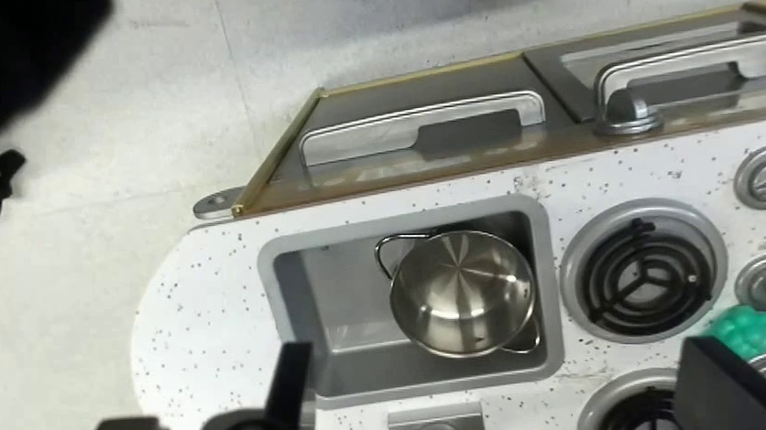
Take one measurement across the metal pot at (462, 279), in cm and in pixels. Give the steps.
Real size ≈ 13.6 cm
Edges: (389, 299), (535, 287)
Apparent size = √((535 - 389)² + (299 - 287)²) = 146 px
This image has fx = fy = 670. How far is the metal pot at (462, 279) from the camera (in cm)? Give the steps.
Depth = focal length × real size / apparent size = 670 × 13.6 / 146 = 62.4 cm
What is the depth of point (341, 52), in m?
1.095
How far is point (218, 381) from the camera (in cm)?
69.1
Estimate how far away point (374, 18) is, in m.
1.067
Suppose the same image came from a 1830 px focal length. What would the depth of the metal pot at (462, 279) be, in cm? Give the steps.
Depth = focal length × real size / apparent size = 1830 × 13.6 / 146 = 170.5 cm
